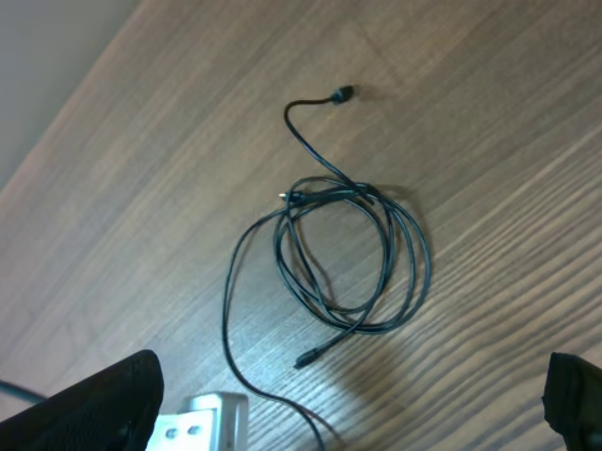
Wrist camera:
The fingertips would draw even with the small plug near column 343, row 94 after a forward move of 0.294 m.
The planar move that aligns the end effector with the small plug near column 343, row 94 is 0.016 m left and 0.028 m up.
